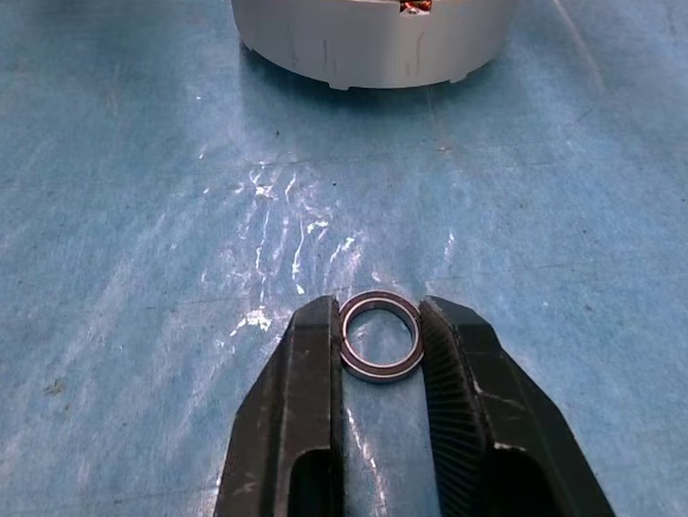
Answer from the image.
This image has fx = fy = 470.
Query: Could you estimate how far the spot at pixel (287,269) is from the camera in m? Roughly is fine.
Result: 0.12 metres
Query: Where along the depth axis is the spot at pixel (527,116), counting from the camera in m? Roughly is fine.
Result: 0.15 metres
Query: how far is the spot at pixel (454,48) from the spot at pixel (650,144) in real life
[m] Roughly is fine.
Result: 0.07 metres
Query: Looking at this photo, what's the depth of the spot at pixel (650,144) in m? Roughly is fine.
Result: 0.14 metres
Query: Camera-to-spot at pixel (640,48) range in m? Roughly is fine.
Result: 0.17 metres
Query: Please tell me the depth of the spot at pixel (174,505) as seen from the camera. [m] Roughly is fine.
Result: 0.09 metres
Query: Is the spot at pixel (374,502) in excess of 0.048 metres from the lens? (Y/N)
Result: Y
